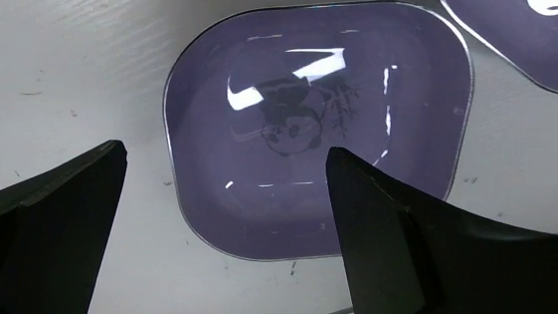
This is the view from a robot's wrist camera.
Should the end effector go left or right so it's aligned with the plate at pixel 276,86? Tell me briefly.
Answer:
Relative to the end effector, the plate at pixel 276,86 falls on the right.
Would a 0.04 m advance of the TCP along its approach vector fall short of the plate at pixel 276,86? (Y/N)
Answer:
Y.
